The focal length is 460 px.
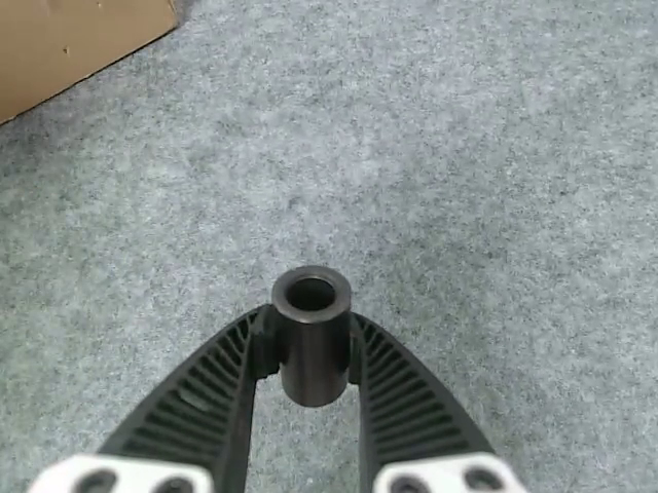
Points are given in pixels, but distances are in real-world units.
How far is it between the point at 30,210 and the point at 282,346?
0.715 feet

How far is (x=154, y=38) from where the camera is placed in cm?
29.9

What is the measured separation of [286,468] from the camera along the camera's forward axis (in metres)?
0.21

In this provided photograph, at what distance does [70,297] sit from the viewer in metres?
0.24

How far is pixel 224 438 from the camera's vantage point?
0.09m

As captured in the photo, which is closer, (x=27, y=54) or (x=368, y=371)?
(x=368, y=371)

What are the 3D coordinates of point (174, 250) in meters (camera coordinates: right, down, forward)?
(-0.089, 0.002, 0.251)

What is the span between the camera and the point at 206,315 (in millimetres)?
238

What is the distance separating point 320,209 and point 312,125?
0.179 feet

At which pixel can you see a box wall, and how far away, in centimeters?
(72, 42), 26.9 centimeters

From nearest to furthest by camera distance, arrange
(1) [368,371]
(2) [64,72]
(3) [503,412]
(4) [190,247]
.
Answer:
(1) [368,371]
(3) [503,412]
(4) [190,247]
(2) [64,72]

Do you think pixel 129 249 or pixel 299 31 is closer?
pixel 129 249

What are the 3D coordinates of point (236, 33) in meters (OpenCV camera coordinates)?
(-0.066, -0.139, 0.302)

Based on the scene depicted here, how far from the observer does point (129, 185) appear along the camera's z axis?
0.871 feet

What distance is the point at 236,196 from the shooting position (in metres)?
0.26

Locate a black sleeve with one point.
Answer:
[311, 333]

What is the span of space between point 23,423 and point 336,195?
0.630 ft

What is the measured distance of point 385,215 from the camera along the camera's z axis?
0.25 m
